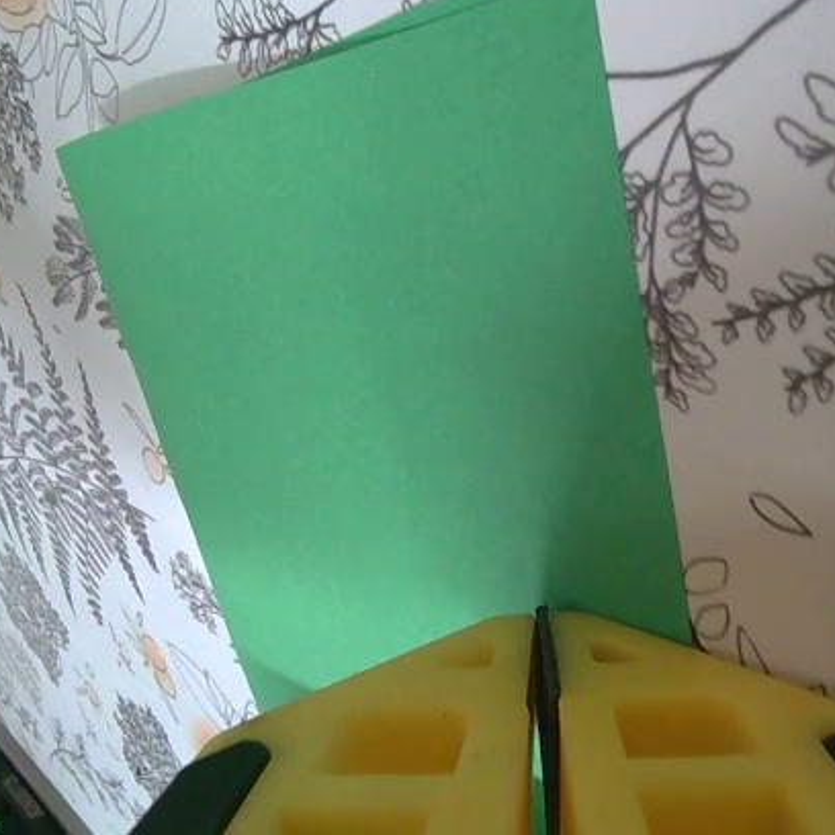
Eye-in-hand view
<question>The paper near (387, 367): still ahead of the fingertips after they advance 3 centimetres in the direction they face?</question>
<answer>nope</answer>
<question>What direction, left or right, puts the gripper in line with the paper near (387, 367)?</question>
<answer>left</answer>
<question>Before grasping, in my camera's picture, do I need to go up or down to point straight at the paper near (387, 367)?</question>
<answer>up</answer>
